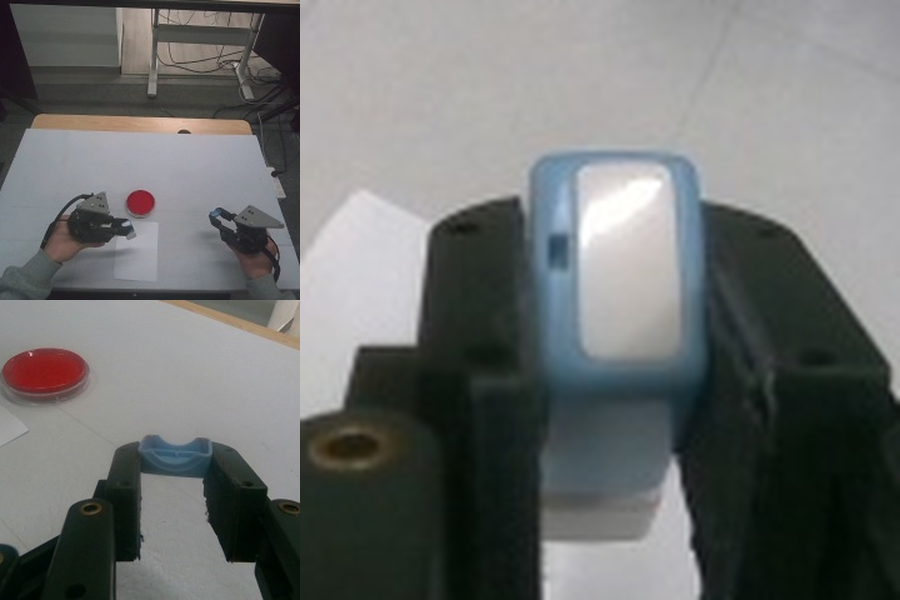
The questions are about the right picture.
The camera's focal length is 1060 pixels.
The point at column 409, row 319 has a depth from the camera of 8.3 inches.
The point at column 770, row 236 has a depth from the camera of 4.3 inches.
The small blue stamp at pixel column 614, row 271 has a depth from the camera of 4.0 inches.
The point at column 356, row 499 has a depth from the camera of 2.8 inches.
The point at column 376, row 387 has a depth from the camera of 3.6 inches.
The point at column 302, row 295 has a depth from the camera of 8.1 inches.
